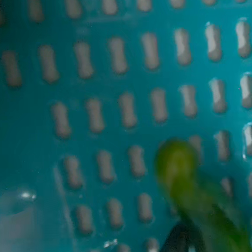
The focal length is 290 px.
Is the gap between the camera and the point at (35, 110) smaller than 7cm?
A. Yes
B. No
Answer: B.
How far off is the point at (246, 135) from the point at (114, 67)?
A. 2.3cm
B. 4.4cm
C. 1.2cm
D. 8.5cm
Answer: B.
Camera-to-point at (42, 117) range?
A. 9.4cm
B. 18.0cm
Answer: A.
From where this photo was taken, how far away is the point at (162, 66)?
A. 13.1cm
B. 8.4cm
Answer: B.
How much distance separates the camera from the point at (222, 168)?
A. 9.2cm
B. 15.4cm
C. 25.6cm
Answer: A.
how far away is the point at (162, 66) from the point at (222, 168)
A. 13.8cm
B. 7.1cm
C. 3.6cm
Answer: C.
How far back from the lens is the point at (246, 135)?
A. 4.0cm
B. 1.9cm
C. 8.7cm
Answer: C.
